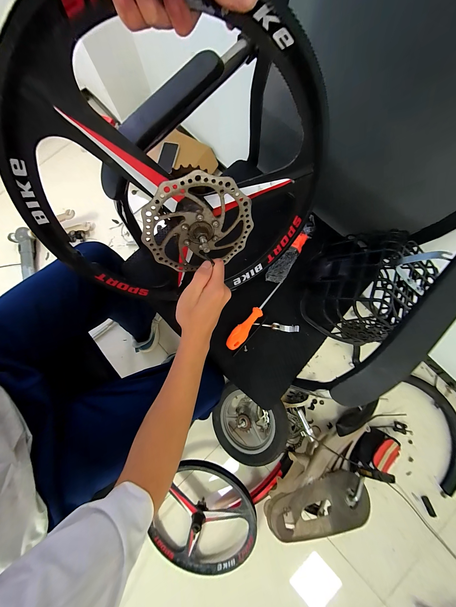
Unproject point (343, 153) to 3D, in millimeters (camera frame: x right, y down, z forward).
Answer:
(232, -300, 409)

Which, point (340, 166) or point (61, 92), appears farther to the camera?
point (340, 166)

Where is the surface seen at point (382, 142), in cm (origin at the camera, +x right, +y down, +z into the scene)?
(28.8, -30.0, 37.9)

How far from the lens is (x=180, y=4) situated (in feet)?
0.518

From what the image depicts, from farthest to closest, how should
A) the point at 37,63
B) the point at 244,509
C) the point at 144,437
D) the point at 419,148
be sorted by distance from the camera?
the point at 244,509
the point at 419,148
the point at 144,437
the point at 37,63

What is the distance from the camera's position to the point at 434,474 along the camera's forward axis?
0.807 m

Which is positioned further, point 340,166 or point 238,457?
point 238,457

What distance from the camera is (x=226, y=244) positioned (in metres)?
0.317

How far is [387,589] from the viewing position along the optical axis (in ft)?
2.424

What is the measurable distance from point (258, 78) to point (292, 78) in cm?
25.7

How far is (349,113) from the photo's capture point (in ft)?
1.193

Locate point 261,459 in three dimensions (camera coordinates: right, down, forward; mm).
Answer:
(115, 539, 702)

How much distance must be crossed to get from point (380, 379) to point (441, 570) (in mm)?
1171

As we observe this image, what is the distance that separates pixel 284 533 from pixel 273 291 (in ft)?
2.280

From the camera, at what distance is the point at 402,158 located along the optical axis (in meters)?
0.382

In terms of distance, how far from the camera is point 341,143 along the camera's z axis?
0.398 m

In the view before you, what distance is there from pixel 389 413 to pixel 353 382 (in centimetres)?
82.8

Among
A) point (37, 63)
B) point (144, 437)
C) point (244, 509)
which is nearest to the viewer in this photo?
point (37, 63)

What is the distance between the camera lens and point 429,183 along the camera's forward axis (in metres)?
0.382

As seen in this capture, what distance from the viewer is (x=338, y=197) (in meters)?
0.458

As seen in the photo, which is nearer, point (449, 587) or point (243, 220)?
point (243, 220)

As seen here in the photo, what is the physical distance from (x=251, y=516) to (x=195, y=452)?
0.909 ft
